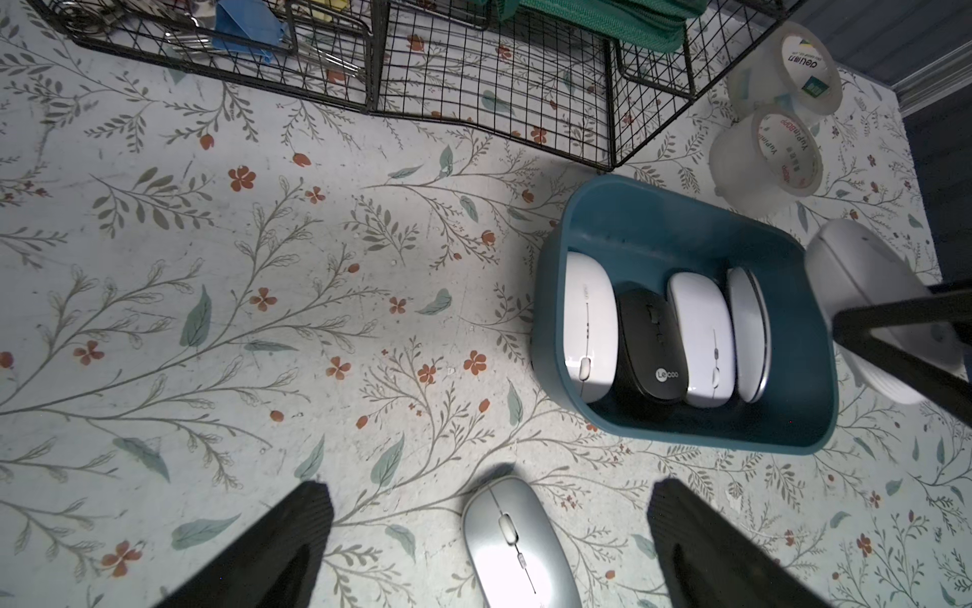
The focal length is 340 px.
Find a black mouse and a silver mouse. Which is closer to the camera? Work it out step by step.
Black mouse: pixel (653, 366), depth ≈ 25.6 cm
Silver mouse: pixel (521, 566), depth ≈ 20.9 cm
Comparison: 20.9 < 25.6
Closer to the camera: silver mouse
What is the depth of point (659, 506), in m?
0.091
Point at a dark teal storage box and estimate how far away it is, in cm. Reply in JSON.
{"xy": [643, 229], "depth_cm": 28.5}
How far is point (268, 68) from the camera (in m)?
0.246
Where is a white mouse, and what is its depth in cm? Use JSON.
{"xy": [696, 298], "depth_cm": 29.3}
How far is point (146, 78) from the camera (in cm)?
22.2
